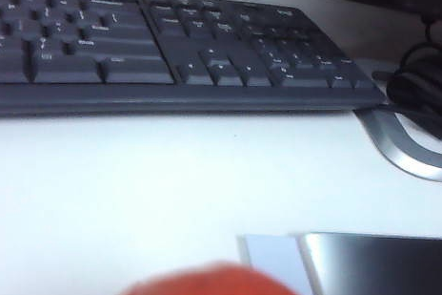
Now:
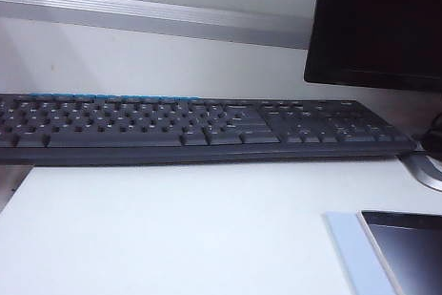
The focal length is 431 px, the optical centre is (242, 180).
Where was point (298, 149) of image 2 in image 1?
[205, 97]
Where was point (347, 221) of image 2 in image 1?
[279, 249]
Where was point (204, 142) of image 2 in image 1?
[20, 77]
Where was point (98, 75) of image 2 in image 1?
out of view
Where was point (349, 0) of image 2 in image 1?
out of view
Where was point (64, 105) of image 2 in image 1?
out of view
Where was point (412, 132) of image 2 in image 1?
[373, 68]
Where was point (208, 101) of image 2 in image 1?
out of view
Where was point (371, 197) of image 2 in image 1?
[321, 193]
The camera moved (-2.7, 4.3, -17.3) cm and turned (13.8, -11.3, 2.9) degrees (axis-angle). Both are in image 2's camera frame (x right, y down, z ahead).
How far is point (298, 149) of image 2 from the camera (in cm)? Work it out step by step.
Match in image 1: (205, 97)
Lens distortion: small
Corrected for the turn = (205, 97) rotated by (-13.8, 11.3, -2.9) degrees = (289, 202)
Parallax in y = 202 - 149 = 53 px
Pixels from centre = 202 - 180 = 22 px
Depth = (focal length · move down - pixels from centre · move ahead) / parallax = (431 · 4.3 - 22 · (-17.3)) / 53 = (1853.3 - (-380.6)) / 53 = 2233.9 / 53 = 42.1 cm
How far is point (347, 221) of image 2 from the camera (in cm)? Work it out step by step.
Match in image 1: (279, 249)
Lens distortion: small
Corrected for the turn = (279, 249) rotated by (-13.8, 11.3, -2.9) degrees = (381, 363)
Parallax in y = 363 - 221 = 142 px
Pixels from centre = 363 - 180 = 183 px
Depth = (focal length · move down - pixels from centre · move ahead) / parallax = (431 · 4.3 - 183 · (-17.3)) / 142 = (1853.3 - (-3165.9)) / 142 = 5019.2 / 142 = 35.3 cm
